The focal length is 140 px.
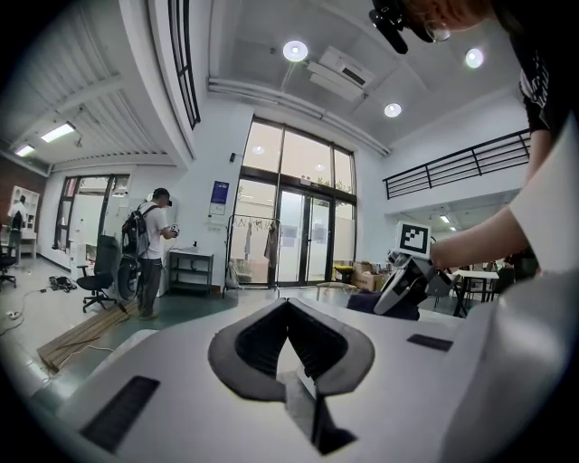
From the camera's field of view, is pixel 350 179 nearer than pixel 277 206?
No

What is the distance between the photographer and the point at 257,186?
297.7 centimetres

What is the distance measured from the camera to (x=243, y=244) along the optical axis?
2778mm

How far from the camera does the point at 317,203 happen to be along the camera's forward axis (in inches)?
136.18

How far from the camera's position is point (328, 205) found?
358.2cm

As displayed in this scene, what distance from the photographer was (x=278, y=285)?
299.7 cm

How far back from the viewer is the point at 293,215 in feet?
10.588

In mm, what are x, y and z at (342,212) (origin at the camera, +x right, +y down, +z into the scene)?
(1646, -583, 3744)

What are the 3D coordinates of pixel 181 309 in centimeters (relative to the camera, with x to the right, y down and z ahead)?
(-142.1, 106.4, 145.7)

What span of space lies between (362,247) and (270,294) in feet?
9.168

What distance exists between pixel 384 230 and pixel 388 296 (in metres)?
4.845

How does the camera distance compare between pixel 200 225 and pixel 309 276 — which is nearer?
pixel 200 225

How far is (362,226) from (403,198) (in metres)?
1.773

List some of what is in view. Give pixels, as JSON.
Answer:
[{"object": "backpack", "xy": [133, 231]}]

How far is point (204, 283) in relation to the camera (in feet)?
7.154

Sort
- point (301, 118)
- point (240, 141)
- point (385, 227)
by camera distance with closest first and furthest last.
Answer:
point (240, 141)
point (301, 118)
point (385, 227)

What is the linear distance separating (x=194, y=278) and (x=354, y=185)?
485.2cm

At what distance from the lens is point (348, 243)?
12.312 ft
